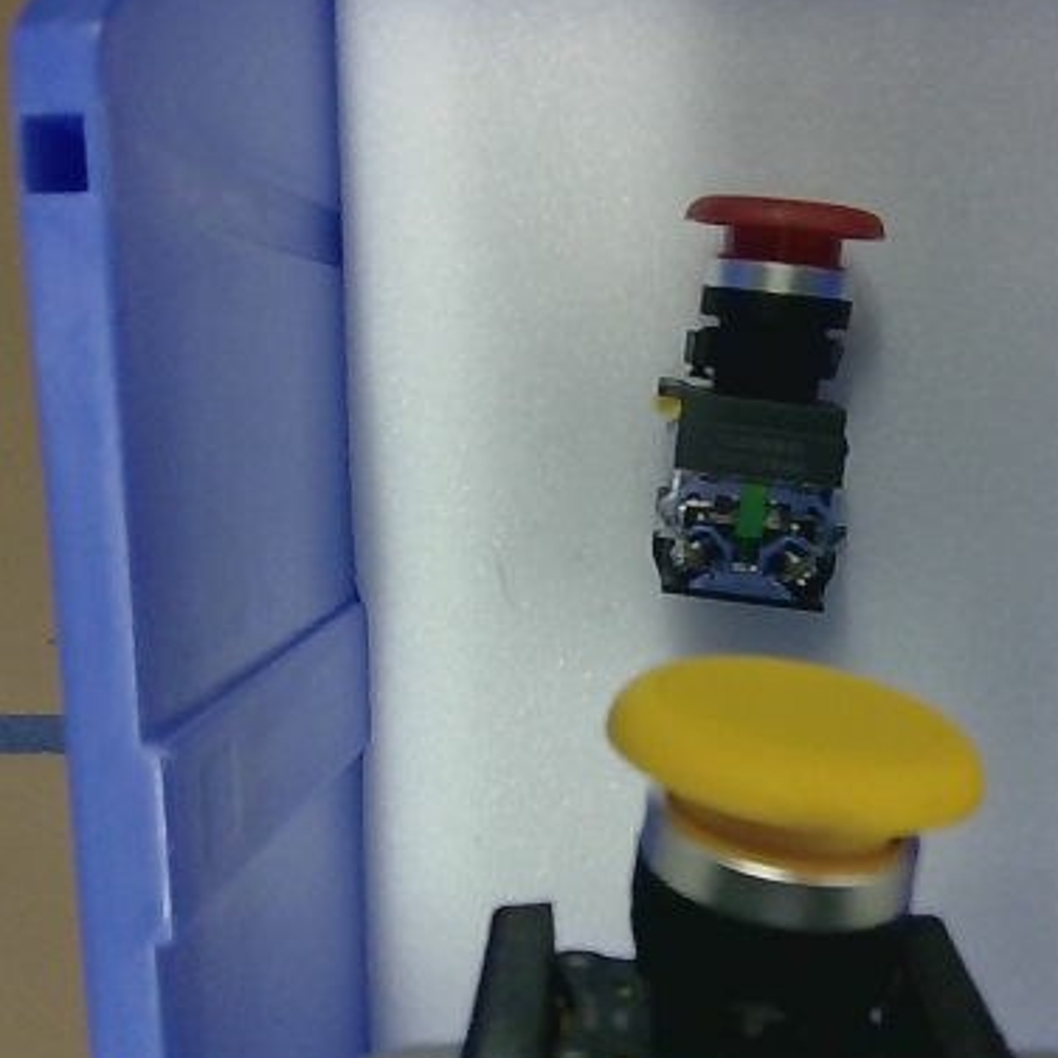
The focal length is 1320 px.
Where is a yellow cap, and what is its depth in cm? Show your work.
Pixel: (817, 758)
Edges: (609, 733), (980, 786)
Size in pixels = √((980 − 609)² + (786 − 733)²) = 375 px
True size ≈ 4.2 cm
Distance from the camera = focal length × true size ÷ size in pixels = 1320 × 4.2 ÷ 375 = 14.8 cm
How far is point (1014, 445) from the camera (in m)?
0.27
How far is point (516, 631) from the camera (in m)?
0.28
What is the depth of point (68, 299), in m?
0.18
